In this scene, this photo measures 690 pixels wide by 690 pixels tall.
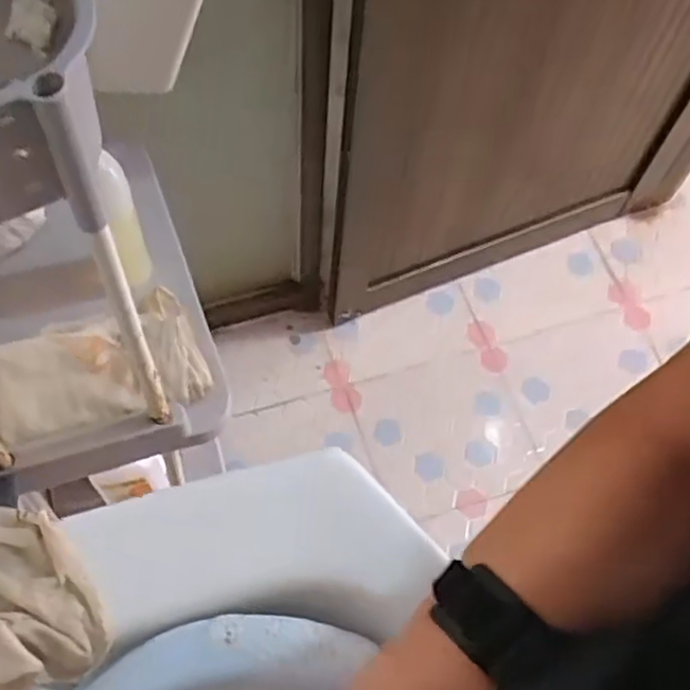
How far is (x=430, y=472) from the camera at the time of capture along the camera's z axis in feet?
4.321

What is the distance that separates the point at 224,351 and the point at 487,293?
0.571 metres

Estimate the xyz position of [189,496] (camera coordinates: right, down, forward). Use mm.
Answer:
(-104, 101, 465)

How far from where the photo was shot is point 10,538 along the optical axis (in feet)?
1.426

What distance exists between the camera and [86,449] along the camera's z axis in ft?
2.403

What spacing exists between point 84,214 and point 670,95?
1203 mm

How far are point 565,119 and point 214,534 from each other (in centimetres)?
112.3

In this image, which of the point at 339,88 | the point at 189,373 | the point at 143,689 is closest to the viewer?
the point at 143,689

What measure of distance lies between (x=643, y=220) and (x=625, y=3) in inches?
22.38

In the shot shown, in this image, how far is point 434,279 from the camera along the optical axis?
5.113ft

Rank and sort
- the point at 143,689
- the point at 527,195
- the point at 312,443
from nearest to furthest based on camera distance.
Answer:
the point at 143,689
the point at 312,443
the point at 527,195

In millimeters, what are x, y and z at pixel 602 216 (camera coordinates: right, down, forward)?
(505, -238, 1620)

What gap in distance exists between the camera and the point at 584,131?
1.407 m

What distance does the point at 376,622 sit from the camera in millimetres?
447

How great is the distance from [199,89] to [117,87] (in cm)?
48.8

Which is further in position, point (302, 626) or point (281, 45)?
point (281, 45)

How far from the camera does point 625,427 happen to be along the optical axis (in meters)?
0.339

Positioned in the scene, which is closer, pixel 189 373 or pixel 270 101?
pixel 189 373

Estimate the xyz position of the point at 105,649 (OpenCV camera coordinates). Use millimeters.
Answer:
(-152, 192, 421)

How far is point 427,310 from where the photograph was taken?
1587 mm

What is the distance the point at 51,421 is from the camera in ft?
2.438

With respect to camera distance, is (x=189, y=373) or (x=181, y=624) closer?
(x=181, y=624)

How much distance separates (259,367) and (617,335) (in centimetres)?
68.0
